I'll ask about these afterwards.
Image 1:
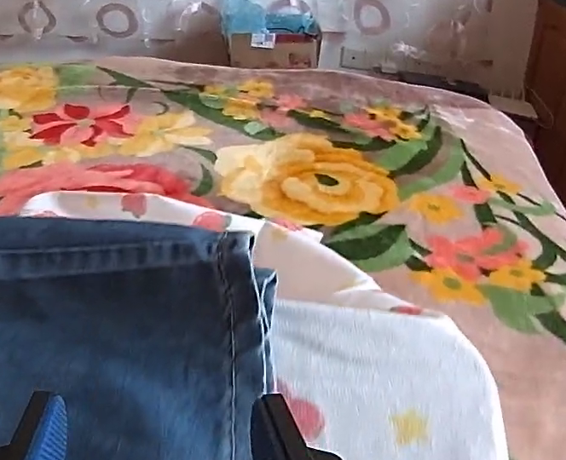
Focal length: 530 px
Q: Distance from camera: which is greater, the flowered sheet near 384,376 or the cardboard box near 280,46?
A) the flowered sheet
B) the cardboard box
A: B)
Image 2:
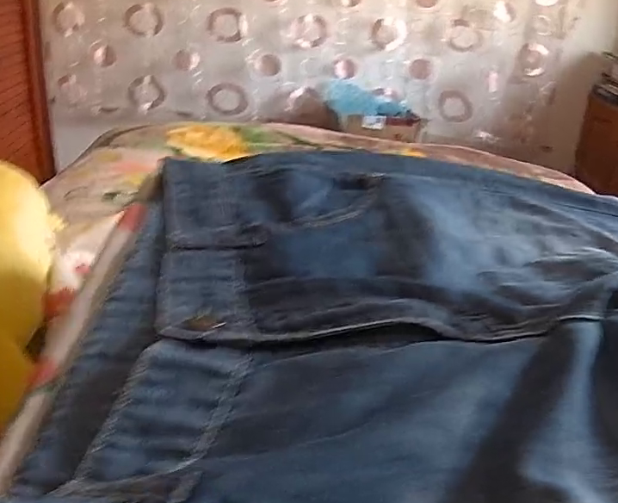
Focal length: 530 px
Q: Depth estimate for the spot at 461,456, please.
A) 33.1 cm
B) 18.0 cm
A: B)
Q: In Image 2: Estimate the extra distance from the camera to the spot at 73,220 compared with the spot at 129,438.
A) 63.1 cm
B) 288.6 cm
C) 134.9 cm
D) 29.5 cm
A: A)
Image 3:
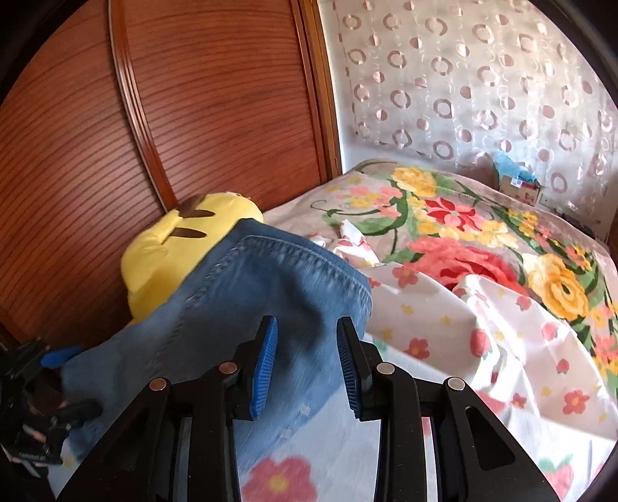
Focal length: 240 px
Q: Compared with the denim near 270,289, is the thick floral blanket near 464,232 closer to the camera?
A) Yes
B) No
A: B)
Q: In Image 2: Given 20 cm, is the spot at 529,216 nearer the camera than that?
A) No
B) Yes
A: A)
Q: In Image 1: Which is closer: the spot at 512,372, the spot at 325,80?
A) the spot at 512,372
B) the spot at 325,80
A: A)
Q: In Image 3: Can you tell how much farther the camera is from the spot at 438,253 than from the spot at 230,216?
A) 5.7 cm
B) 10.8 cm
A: B)
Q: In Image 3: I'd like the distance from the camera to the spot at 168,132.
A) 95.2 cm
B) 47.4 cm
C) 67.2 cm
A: B)
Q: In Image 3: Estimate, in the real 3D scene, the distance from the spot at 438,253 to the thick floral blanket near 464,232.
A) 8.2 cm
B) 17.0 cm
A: B)
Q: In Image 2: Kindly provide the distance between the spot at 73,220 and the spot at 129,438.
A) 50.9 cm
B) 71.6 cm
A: B)
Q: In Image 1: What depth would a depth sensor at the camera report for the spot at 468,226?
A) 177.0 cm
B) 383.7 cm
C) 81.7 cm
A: C)
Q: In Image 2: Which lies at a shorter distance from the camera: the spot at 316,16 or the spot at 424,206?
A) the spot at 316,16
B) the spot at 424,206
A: B)
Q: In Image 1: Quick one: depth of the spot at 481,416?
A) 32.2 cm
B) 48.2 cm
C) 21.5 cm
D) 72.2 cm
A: C)
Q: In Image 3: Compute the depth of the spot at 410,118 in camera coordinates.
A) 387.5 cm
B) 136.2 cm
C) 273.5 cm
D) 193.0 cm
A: B)
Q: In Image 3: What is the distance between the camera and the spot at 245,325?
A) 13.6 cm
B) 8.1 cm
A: A)
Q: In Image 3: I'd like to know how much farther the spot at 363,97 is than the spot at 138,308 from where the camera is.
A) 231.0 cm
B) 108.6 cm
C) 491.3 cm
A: B)
